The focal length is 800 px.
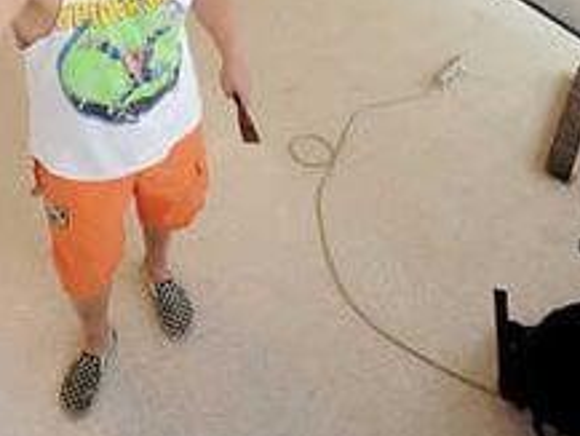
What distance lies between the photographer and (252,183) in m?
2.49

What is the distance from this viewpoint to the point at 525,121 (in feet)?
9.09

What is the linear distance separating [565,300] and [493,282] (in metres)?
0.20

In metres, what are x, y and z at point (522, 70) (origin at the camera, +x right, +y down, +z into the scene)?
(0.85, -0.55, 2.94)

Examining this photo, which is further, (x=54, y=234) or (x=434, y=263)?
(x=434, y=263)

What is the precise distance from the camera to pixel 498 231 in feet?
8.02

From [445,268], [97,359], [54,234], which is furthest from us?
[445,268]

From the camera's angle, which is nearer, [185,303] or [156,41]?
[156,41]

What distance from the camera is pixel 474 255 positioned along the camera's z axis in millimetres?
2382

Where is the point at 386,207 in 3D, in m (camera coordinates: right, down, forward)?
(0.29, -0.04, 2.48)

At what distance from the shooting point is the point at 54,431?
1914mm

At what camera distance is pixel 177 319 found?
6.90 feet

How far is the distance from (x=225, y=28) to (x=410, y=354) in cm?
100

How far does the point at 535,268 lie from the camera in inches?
92.9

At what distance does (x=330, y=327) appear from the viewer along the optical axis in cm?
218

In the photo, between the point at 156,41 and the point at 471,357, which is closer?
the point at 156,41

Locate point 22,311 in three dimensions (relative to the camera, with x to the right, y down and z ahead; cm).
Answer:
(-72, 25, 212)

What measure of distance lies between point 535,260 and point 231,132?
1.02 metres

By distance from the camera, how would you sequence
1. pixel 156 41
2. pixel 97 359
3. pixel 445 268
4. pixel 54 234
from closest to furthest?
pixel 156 41, pixel 54 234, pixel 97 359, pixel 445 268

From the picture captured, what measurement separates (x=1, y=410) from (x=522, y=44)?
224 centimetres

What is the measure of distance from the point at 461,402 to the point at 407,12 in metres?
1.67

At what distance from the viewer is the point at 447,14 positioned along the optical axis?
10.3ft

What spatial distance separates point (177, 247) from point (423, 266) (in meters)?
0.71
